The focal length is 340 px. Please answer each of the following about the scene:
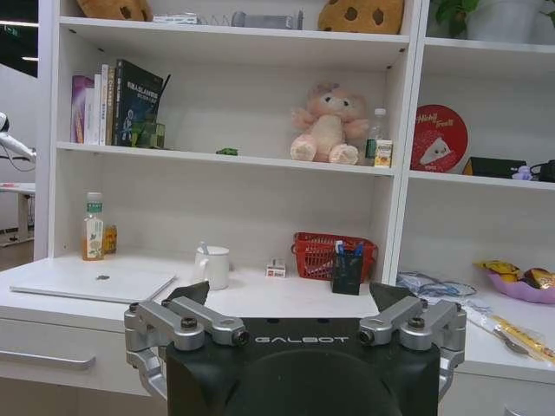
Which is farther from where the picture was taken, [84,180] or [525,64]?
[84,180]

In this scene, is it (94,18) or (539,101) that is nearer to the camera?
(94,18)

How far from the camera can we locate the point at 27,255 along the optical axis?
3506mm

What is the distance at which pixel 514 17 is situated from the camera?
2.921ft

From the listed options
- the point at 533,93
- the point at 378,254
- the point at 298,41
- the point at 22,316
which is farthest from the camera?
the point at 533,93

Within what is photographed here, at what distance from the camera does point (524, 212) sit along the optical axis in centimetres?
113.0

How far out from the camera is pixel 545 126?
1.098m

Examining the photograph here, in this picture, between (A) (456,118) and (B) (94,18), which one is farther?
(A) (456,118)

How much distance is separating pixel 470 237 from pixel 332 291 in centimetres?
57.7

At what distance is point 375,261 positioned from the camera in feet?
3.425

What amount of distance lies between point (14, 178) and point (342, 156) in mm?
4804

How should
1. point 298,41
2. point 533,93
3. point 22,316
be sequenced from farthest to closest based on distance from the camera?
point 533,93, point 298,41, point 22,316

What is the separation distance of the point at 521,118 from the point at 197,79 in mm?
1090

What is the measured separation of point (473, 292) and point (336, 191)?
50.5 cm

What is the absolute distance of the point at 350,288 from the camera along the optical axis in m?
0.914

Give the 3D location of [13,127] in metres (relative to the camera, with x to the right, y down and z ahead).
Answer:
(-3.257, -1.045, 4.219)

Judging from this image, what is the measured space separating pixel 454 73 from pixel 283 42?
0.563 m

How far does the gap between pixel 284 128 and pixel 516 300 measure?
0.888m

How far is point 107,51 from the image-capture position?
1141 millimetres

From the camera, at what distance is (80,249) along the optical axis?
1.137m

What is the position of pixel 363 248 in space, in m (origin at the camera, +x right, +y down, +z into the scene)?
(0.267, 0.110, 0.998)

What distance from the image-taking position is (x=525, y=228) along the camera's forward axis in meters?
1.135

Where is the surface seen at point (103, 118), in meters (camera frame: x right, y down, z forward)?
(-0.510, -0.279, 1.015)
